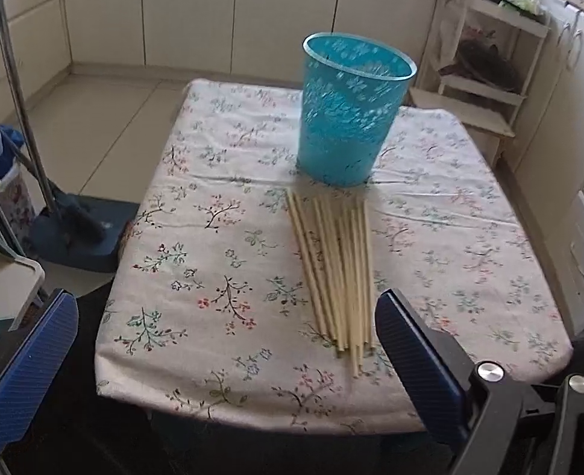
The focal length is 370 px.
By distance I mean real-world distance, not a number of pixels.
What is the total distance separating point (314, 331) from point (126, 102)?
4.319ft

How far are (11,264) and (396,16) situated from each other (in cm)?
138.1

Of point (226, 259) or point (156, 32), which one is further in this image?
point (156, 32)

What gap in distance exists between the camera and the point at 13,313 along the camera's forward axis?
13.73 inches

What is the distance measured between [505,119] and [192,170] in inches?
50.48

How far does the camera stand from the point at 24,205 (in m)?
0.691

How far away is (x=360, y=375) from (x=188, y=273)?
18.4 cm

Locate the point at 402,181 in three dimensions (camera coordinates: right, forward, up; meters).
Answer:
(0.156, 0.500, 0.073)

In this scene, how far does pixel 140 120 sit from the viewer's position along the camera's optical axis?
1.225 m

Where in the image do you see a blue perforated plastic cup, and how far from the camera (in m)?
[354, 110], 0.379 m

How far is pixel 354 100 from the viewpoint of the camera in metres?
0.371

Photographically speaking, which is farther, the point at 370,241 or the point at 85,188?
the point at 85,188

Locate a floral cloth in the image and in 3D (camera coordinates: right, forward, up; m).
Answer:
(227, 255), at (-0.064, 0.367, -0.018)

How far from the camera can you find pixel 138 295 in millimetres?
311

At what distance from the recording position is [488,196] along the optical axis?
507 millimetres

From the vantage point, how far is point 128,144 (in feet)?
3.702

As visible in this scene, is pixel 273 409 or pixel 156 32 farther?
pixel 156 32

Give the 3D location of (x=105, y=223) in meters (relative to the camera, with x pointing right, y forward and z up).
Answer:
(-0.483, 0.880, 0.027)

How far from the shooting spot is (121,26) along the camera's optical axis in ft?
3.976
